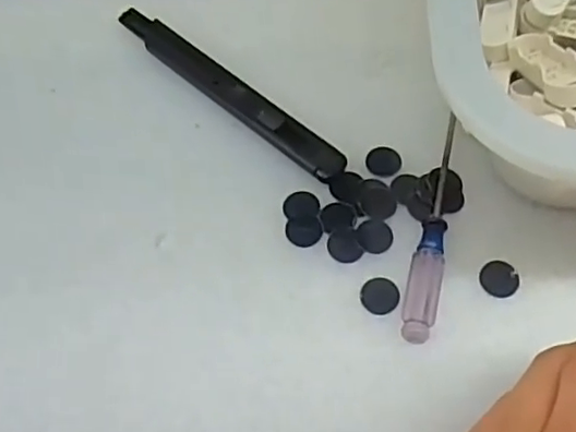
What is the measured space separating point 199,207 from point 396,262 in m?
0.088

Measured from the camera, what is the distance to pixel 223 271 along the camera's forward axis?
0.274 m

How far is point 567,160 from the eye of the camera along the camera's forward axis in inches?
7.70

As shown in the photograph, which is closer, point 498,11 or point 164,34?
point 498,11

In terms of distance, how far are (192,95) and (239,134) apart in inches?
1.24

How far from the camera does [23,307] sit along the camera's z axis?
0.551 m

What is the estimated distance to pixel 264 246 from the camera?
0.905 ft

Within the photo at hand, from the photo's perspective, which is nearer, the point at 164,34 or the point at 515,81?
the point at 515,81

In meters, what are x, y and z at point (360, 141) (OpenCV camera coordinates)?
(0.032, -0.033, 0.296)

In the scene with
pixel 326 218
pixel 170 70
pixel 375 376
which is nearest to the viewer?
pixel 375 376

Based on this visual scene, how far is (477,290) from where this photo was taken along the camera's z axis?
26.0cm

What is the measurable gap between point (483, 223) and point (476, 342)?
0.052 m

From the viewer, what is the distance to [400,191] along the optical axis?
0.924 ft

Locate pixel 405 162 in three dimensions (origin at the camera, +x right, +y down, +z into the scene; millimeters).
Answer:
(51, -23, 289)

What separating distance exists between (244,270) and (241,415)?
58mm

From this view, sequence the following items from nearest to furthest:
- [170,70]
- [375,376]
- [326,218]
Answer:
[375,376]
[326,218]
[170,70]

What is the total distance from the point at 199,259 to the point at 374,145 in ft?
0.301

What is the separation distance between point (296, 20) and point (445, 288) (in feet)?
0.518

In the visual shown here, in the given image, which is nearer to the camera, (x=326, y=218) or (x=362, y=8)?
(x=326, y=218)

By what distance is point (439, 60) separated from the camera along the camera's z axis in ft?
0.702

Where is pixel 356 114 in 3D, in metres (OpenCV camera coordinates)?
(0.031, -0.047, 0.306)

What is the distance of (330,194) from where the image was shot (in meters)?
0.284

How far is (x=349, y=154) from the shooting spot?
0.292 metres
